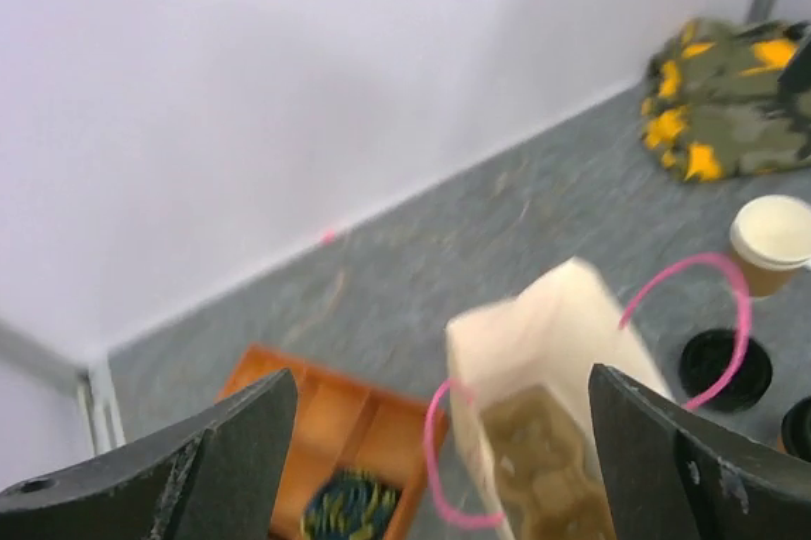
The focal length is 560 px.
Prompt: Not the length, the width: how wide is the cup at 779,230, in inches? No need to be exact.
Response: around 4 in

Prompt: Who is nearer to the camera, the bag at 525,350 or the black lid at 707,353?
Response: the bag

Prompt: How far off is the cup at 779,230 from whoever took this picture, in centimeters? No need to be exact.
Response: around 59 cm

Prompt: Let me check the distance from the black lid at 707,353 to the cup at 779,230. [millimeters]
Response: around 152 mm

